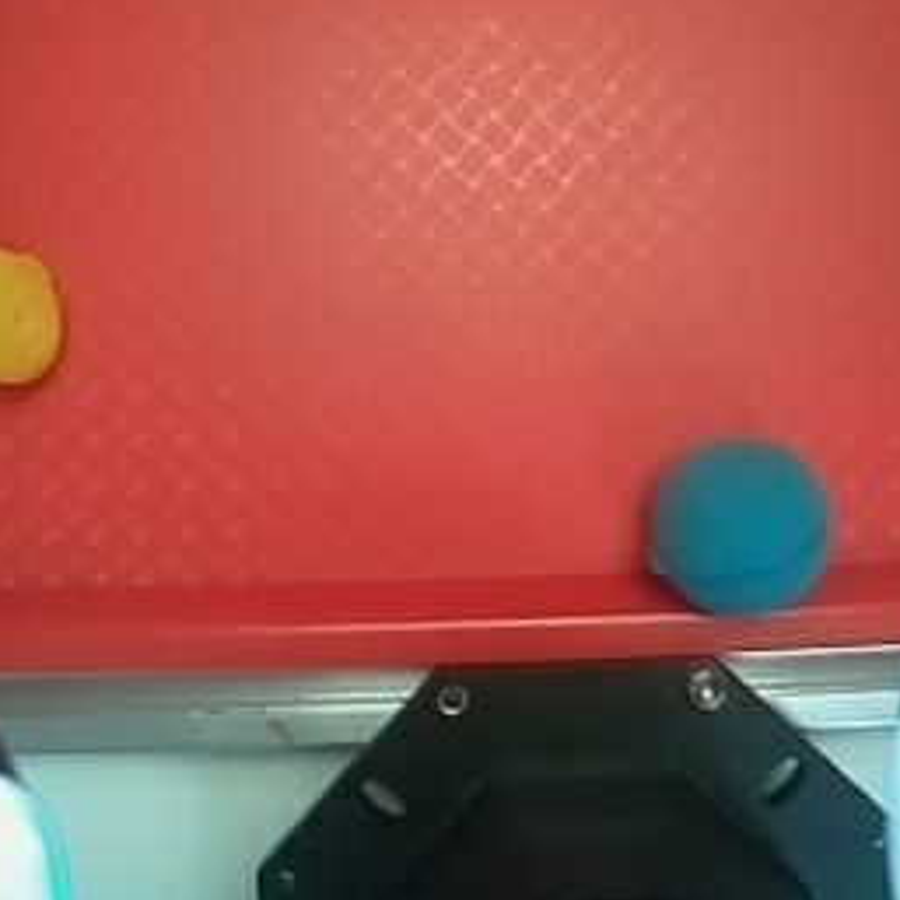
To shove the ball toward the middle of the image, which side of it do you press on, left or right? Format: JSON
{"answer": "right"}
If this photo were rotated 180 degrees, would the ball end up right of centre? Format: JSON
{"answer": "no"}
